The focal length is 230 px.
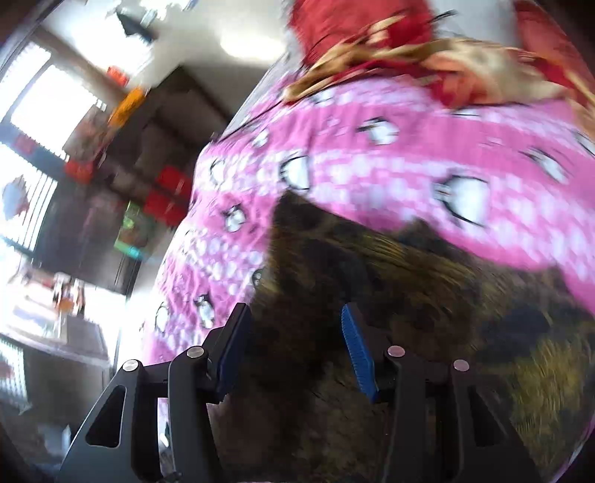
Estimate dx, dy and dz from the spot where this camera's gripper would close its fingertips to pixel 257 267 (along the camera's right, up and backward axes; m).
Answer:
(-0.052, 0.014, -0.149)

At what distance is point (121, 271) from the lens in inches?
66.91

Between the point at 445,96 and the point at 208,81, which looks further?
the point at 208,81

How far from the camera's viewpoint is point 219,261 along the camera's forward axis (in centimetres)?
30.5

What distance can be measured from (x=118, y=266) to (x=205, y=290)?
2108 millimetres

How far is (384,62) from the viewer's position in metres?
0.198

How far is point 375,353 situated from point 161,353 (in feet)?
1.201

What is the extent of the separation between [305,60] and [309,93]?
1.437 ft

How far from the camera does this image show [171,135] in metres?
1.384

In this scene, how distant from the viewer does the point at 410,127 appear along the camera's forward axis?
19.4 cm

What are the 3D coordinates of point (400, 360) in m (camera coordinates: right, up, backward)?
(0.035, -0.038, -0.067)

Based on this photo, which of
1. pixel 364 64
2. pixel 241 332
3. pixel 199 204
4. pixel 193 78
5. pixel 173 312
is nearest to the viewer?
pixel 241 332

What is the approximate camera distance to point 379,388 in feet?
0.199

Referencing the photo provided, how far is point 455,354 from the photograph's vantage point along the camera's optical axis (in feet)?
0.440

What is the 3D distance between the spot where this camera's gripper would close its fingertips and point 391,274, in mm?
95

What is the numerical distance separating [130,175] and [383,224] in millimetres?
1453

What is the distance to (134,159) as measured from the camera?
1055 millimetres

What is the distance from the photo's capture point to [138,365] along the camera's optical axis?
60 millimetres

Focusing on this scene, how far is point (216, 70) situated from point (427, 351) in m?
1.742

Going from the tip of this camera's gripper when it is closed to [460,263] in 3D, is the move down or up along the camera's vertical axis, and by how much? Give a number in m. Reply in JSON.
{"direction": "up", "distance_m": 0.025}

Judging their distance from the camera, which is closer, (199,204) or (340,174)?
(340,174)

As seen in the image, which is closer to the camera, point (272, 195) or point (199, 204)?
point (272, 195)

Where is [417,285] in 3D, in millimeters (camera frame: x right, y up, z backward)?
(98, -29, -170)

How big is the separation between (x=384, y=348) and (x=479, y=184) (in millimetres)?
170

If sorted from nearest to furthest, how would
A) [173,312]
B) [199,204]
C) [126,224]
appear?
[173,312], [199,204], [126,224]

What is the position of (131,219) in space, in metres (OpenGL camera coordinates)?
(-1.484, 0.272, -1.633)

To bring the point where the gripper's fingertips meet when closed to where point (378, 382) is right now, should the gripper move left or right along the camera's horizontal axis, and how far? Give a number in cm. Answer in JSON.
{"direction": "right", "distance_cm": 2.5}
